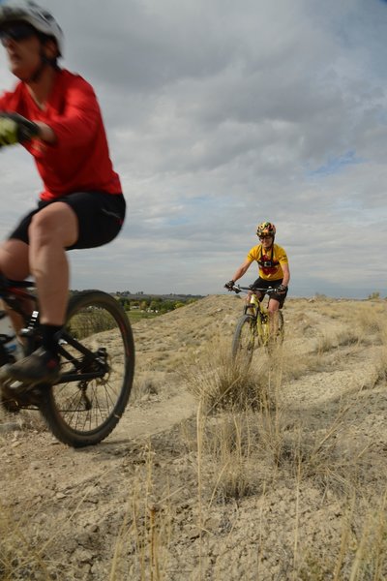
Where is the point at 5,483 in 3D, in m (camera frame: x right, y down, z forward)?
(-0.96, 0.98, 2.33)

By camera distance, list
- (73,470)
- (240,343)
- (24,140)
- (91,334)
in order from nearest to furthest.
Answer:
1. (24,140)
2. (73,470)
3. (91,334)
4. (240,343)

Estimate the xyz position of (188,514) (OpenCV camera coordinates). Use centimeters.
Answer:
(-2, 96, 196)

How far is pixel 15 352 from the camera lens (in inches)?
96.0

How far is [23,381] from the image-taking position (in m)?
2.10

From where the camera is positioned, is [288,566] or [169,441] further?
[169,441]

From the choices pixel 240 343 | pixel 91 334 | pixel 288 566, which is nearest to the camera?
pixel 288 566

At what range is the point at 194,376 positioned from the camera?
4.23 m

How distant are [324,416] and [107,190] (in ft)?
7.90

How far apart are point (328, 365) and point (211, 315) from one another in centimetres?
1142

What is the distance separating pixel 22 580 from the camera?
152 centimetres

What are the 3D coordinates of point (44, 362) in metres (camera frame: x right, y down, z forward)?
(-0.72, 0.35, 2.20)

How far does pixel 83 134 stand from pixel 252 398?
9.09ft

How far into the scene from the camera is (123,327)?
3408 mm

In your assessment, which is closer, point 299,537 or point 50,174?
point 299,537

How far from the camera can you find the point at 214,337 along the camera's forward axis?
5.25 m

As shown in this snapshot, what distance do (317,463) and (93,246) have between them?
1.72 m

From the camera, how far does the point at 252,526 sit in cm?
187

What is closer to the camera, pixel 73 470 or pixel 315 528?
pixel 315 528

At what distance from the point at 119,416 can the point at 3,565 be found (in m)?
1.63

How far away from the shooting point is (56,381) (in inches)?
95.0

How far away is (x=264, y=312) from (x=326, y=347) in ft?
5.84

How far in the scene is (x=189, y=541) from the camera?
1.79m
